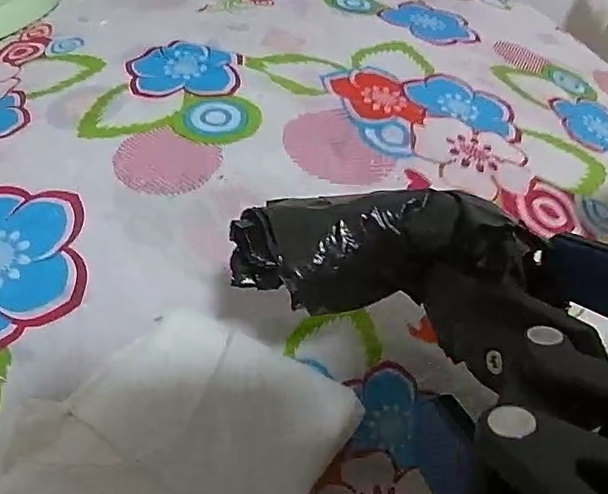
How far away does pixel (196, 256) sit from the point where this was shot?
20.3 centimeters

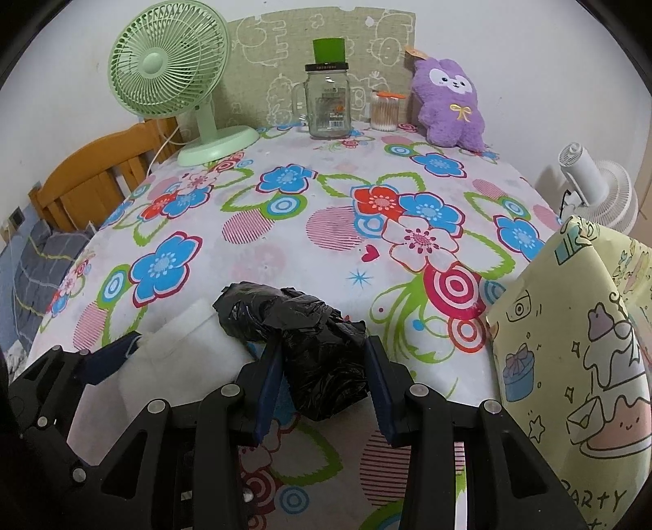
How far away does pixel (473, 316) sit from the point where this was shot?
15.2 centimeters

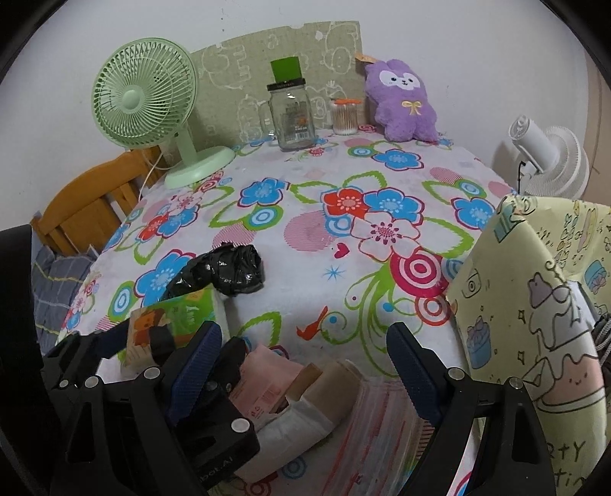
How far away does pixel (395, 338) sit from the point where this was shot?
10.0 centimeters

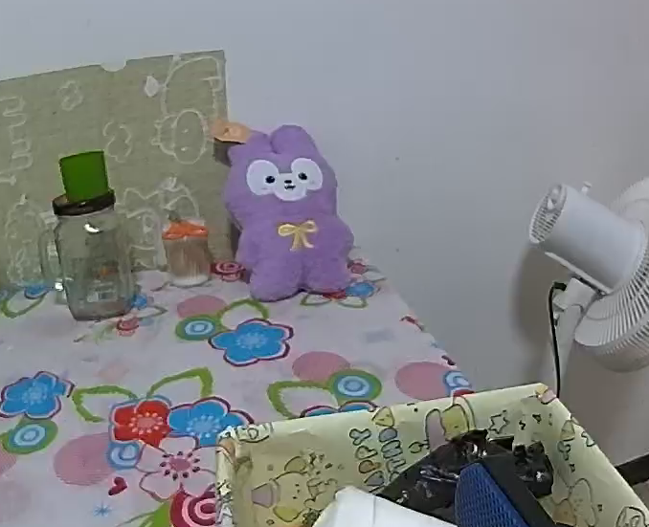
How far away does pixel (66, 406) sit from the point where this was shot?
47.6 centimeters

